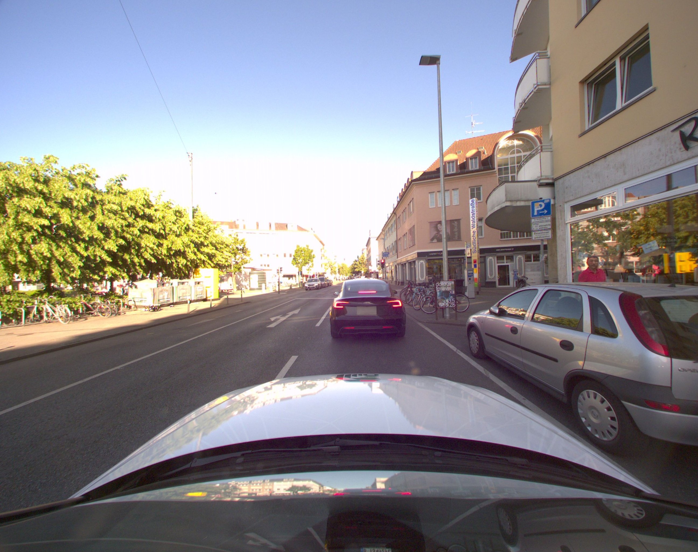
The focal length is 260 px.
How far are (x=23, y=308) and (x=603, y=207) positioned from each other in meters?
19.4

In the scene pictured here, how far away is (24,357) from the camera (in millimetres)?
6060

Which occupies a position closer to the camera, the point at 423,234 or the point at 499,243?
the point at 499,243

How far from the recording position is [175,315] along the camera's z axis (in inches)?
491

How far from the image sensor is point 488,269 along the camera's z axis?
25.0m

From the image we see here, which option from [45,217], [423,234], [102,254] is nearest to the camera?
[45,217]

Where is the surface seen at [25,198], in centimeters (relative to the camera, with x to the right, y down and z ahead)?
(-1275, -291, 1015)

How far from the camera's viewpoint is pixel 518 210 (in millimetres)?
9554

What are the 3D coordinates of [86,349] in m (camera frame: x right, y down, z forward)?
(-6.67, 1.85, 6.50)

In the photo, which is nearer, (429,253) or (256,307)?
(256,307)

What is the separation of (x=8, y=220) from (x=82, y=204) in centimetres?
215

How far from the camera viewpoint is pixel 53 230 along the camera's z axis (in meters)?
10.9

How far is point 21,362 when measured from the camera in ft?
19.0

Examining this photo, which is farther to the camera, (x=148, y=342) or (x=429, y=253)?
(x=429, y=253)

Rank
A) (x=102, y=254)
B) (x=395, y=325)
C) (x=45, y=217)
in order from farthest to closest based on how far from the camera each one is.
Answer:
(x=102, y=254), (x=45, y=217), (x=395, y=325)

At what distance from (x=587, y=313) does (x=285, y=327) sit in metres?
7.14

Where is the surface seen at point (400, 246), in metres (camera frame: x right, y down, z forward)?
(6.78, -3.99, 38.14)

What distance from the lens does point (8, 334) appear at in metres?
8.42

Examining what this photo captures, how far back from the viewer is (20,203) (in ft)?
31.4

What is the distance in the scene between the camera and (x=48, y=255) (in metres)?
10.4

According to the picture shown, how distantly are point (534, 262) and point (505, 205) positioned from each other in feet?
62.1

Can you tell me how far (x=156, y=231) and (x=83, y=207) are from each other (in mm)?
3514

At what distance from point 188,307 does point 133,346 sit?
33.2 ft
